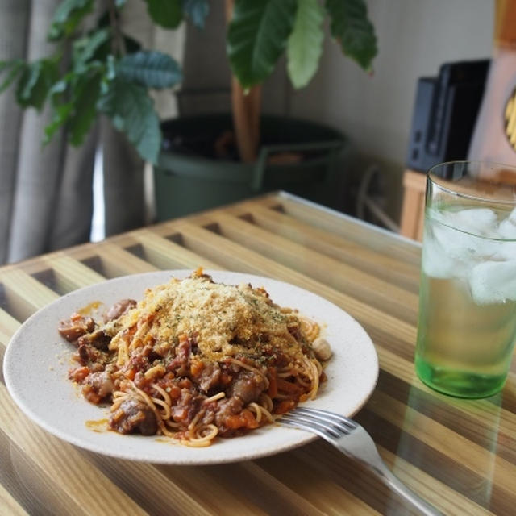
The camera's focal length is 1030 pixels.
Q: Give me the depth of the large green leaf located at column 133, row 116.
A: ~134.6 cm
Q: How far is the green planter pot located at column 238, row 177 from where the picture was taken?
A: ~151.6 cm
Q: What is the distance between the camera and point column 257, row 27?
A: ~124.2 cm
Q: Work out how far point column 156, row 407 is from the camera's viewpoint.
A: ~79.3 cm
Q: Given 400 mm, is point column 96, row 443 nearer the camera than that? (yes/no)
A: no
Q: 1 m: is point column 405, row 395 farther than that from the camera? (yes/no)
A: no
